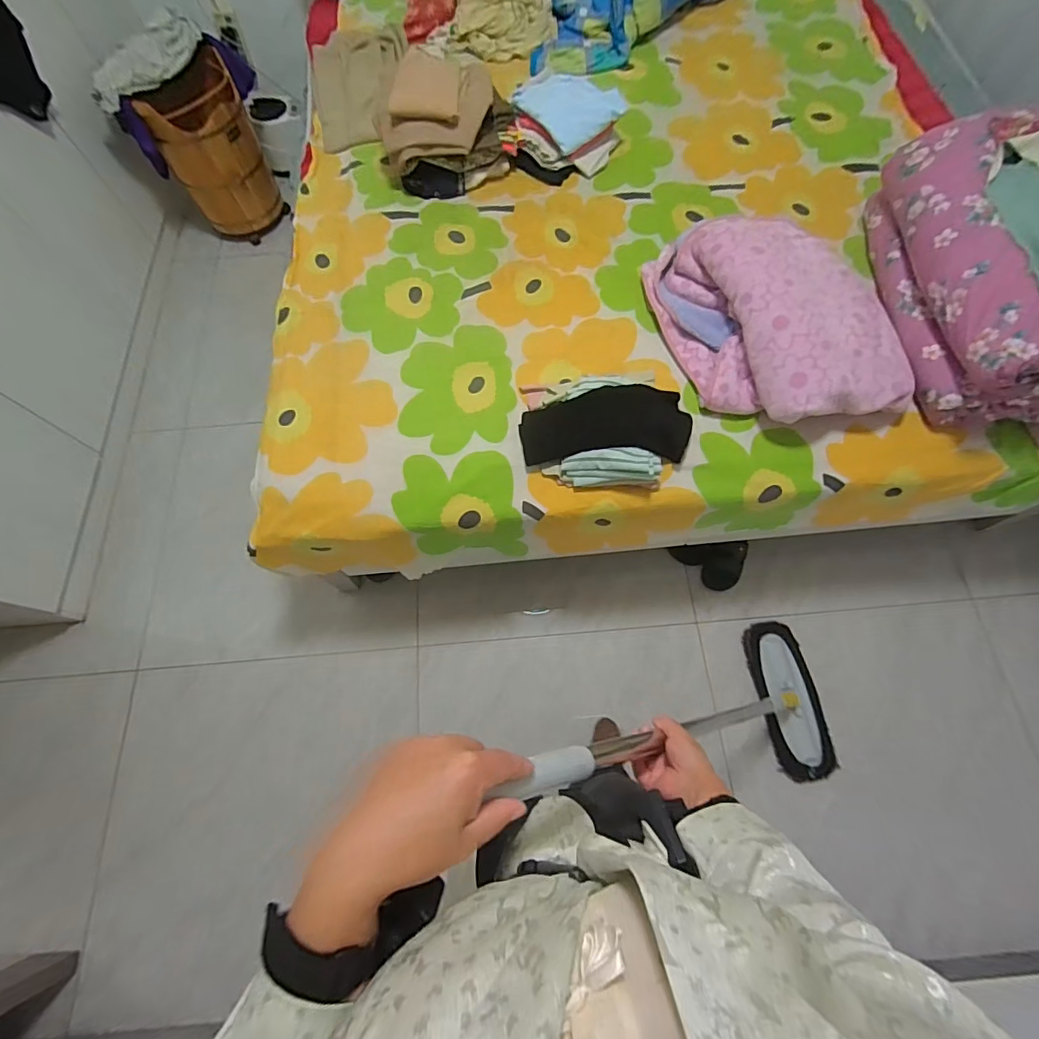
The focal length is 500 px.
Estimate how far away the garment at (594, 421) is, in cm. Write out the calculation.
Edges: (518, 428), (692, 423)
True span ≈ 36.2 cm
Span in the image = √((692 − 518)² + (428 − 423)²) = 174 px
Depth = focal length × true span ÷ span in the image = 500 × 36.2 ÷ 174 = 104.0 cm
